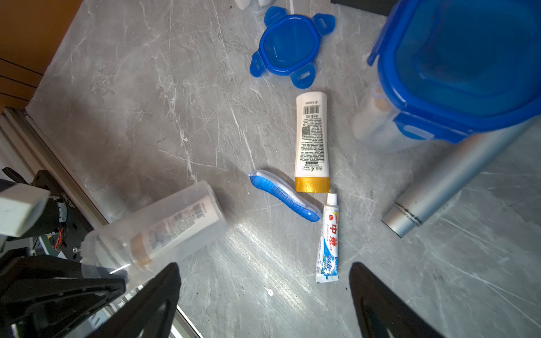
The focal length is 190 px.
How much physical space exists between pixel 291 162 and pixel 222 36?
224 millimetres

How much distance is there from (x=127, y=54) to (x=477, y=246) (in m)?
0.589

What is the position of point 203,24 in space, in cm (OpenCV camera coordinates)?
(-10.4, -22.2, 32.1)

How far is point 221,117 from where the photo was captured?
0.981ft

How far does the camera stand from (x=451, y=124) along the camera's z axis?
0.327ft

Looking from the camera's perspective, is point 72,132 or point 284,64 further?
point 72,132

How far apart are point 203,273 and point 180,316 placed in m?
0.078

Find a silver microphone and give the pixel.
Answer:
[439,187]

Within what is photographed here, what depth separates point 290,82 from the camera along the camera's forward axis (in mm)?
274

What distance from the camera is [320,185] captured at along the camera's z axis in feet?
0.759

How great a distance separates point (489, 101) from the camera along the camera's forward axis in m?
0.095

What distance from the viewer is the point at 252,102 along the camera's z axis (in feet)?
0.941

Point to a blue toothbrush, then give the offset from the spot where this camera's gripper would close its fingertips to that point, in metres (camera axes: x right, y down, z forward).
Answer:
(285, 194), offset (0.027, -0.015, 0.155)

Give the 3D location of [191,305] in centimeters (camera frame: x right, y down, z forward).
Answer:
(-11.2, 20.1, 29.0)

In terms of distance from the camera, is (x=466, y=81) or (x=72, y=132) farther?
(x=72, y=132)

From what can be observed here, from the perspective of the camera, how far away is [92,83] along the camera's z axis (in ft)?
1.251

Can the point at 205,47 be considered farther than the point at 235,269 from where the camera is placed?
Yes

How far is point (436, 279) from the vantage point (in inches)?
8.38

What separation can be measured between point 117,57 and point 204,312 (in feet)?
1.492

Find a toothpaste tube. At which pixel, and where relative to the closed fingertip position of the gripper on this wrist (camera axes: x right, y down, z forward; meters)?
[327,239], offset (0.076, 0.035, 0.135)
